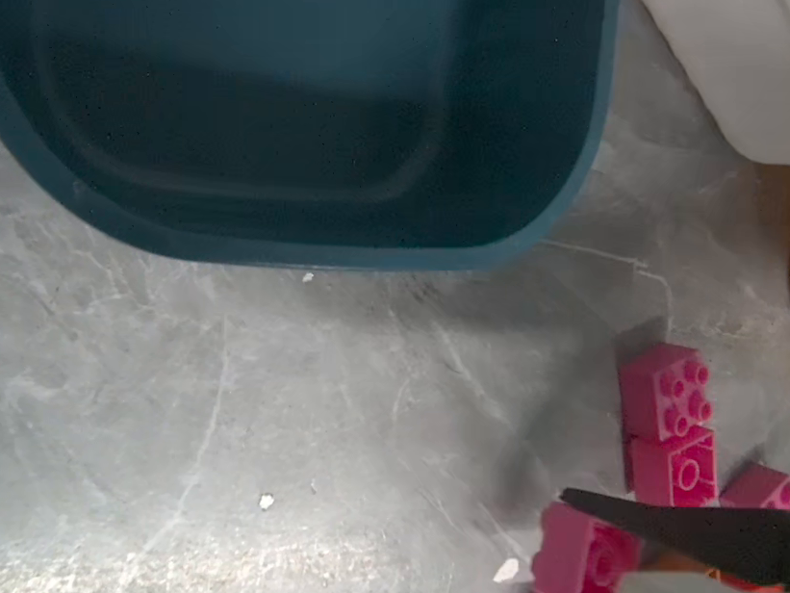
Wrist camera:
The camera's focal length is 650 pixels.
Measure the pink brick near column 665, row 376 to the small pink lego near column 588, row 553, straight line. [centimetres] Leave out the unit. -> 9.0
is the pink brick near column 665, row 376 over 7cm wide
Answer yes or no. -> no
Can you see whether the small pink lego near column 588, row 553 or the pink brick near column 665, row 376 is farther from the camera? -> pink brick
